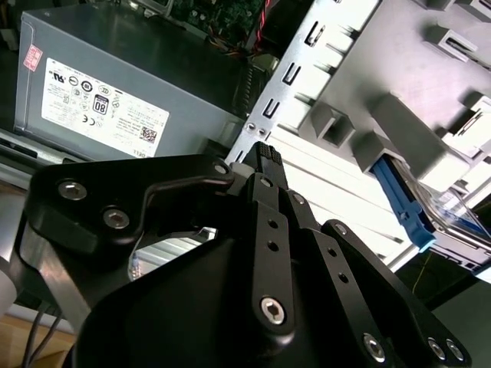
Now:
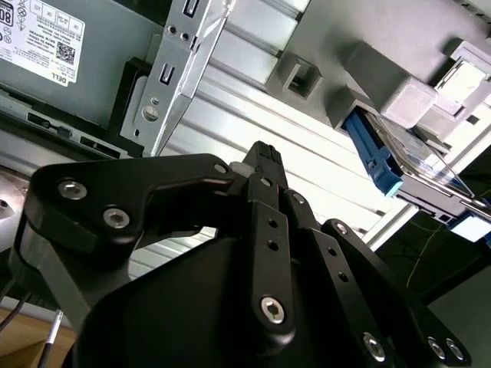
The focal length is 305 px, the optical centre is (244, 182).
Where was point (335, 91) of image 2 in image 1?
[363, 135]
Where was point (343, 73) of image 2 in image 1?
[370, 120]
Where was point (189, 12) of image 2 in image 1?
[267, 114]
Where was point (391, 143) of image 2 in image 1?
[419, 194]
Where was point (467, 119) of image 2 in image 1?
[484, 159]
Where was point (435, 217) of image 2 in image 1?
[461, 264]
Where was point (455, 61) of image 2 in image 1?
[475, 112]
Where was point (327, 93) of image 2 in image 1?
[356, 137]
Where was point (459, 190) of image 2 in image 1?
[483, 240]
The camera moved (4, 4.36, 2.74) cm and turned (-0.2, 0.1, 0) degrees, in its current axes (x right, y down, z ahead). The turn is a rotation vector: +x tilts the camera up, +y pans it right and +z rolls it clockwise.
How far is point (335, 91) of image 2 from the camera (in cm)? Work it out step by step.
In image 1: (363, 135)
Lens distortion: small
Corrected for the turn = (363, 135) rotated by (0.2, -0.1, 0) degrees = (362, 134)
Shift in y = 134 − 91 = 43 px
Pixels from centre = 134 − 182 = -48 px
Depth = (focal length × move down − pixels from centre × move ahead) / shift = (305 × 4.36 − (-48) × 2.74) / 43 = (1329.8 − (-131.52)) / 43 = 1461.32 / 43 = 34.0 cm
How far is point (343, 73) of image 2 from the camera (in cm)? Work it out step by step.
In image 1: (370, 120)
Lens distortion: small
Corrected for the turn = (370, 120) rotated by (0.2, -0.1, 0) degrees = (369, 119)
Shift in y = 119 − 73 = 46 px
Pixels from centre = 119 − 182 = -63 px
Depth = (focal length × move down − pixels from centre × move ahead) / shift = (305 × 4.36 − (-63) × 2.74) / 46 = (1329.8 − (-172.62)) / 46 = 1502.42 / 46 = 32.7 cm
